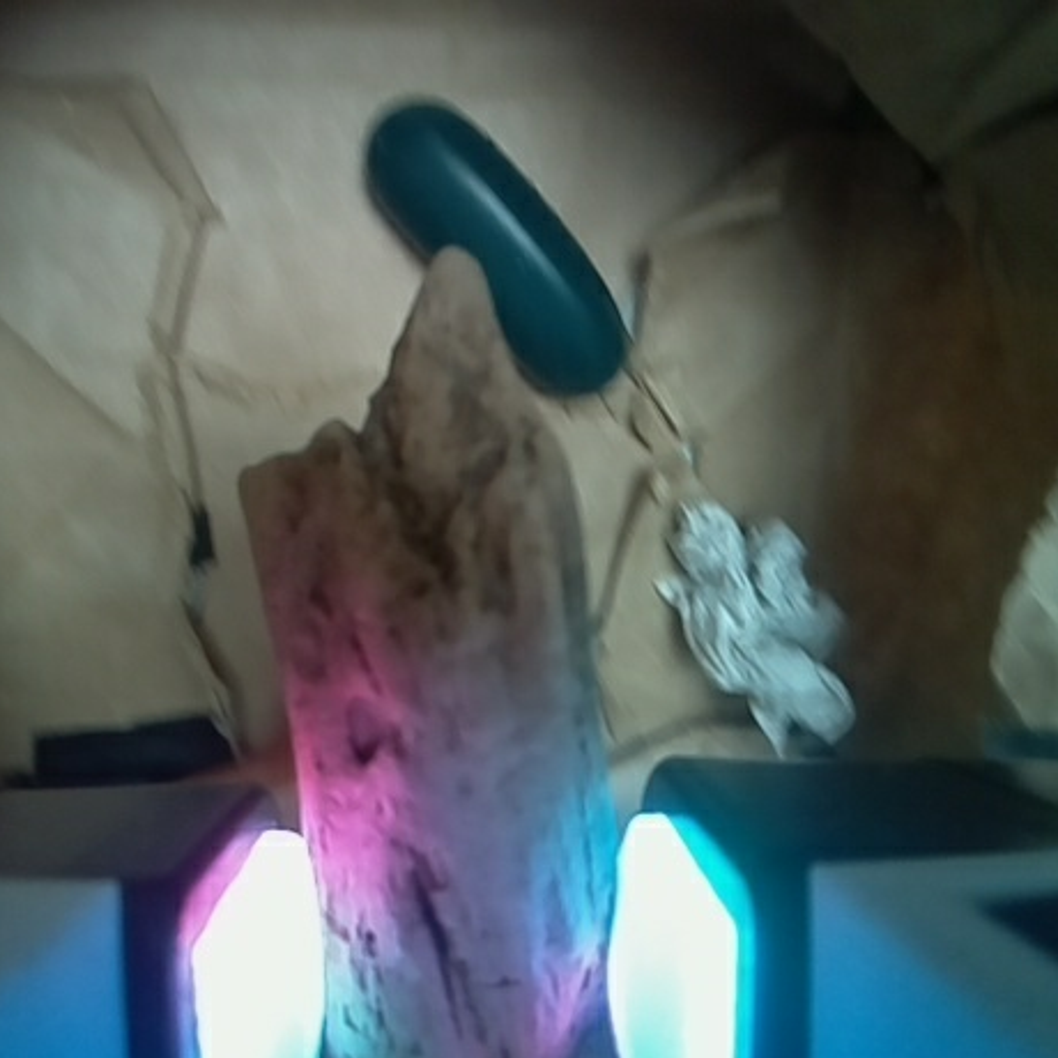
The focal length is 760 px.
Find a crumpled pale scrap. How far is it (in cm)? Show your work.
Pixel: (760, 596)
Opposite edges: (694, 502), (828, 743)
Size in the image = sqrt((828 - 694)^2 + (743 - 502)^2) = 276 px
Actual size: about 6.2 cm
Depth = focal length * actual size / size in the image = 760 * 6.2 / 276 = 17.1 cm
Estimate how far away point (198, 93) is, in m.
0.149
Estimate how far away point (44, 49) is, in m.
0.141
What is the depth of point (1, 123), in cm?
14.4
